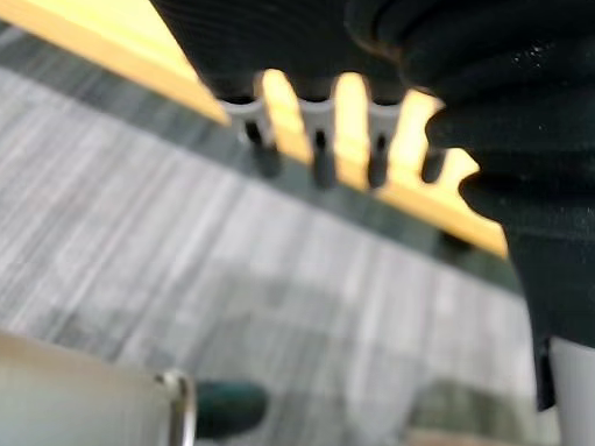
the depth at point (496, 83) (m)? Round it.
0.06 metres
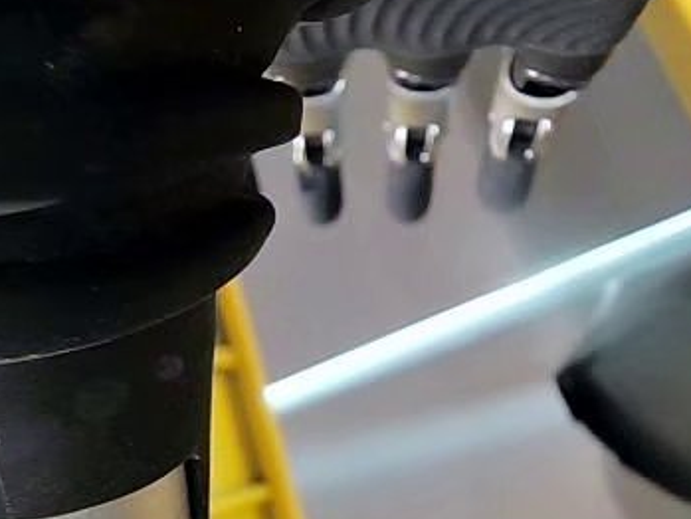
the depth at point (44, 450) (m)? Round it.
0.08 metres
